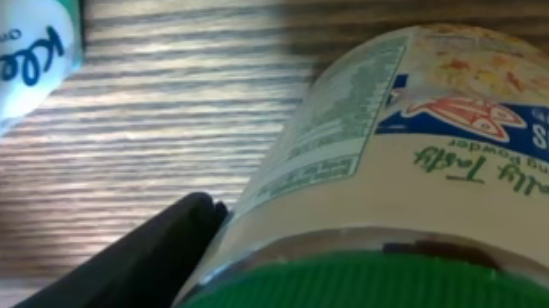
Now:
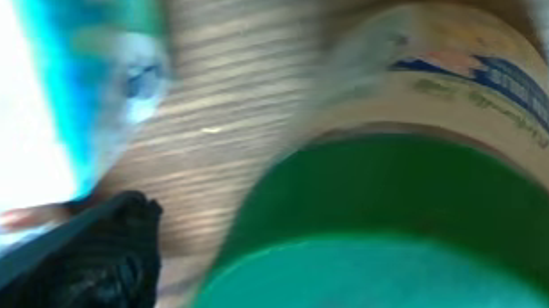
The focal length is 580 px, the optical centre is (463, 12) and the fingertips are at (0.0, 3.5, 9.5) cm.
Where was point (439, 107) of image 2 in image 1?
[454, 198]
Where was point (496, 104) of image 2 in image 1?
[544, 184]
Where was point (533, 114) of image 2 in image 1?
out of view
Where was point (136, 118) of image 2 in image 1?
[14, 108]
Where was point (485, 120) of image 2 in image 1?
[527, 216]
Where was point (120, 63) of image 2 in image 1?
out of view
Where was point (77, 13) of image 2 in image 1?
out of view
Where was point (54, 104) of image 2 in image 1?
out of view
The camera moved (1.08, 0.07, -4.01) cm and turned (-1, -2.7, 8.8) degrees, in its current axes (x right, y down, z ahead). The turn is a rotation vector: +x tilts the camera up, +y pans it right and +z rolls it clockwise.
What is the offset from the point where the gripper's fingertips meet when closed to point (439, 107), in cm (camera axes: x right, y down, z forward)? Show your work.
In image 1: (454, 198)
Lens distortion: small
With the camera's turn undone = (454, 198) rotated by (1, 2.7, -8.8) degrees = (509, 184)
Parallax in y = 184 - 107 = 77 px
Pixels from centre = 184 - 12 = 172 px
Depth = (focal length · move down - pixels from centre · move ahead) / parallax = (580 · 0.07 - 172 · (-4.01)) / 77 = (40.6 - (-689.72)) / 77 = 730.32 / 77 = 9.5 cm
Right of the camera = (x - centre x) · depth / focal length = (439 - 463) · 9.5 / 580 = -0.4 cm
Down from the camera = (y - centre y) · depth / focal length = (107 - 12) · 9.5 / 580 = 1.6 cm
Offset = (right, down, depth) - fingertips = (-0.4, 1.6, 9.5) - (0.0, 3.5, 9.5) = (-0.4, -1.9, 0.0) cm
If I closed now, would that point be between the fingertips? maybe
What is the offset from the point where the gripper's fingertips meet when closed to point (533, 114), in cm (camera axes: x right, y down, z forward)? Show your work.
In image 1: out of view, so can't triangulate
Depth by eye ≈ 11.3 cm
Right of the camera = (x - centre x) · depth / focal length = (533 - 463) · 11.3 / 580 = 1.4 cm
Down from the camera = (y - centre y) · depth / focal length = (114 - 12) · 11.3 / 580 = 2.0 cm
Offset = (right, down, depth) - fingertips = (1.4, 2.0, 11.3) - (0.0, 3.5, 9.5) = (1.4, -1.5, 1.8) cm
If I closed now, would that point be between the fingertips? no
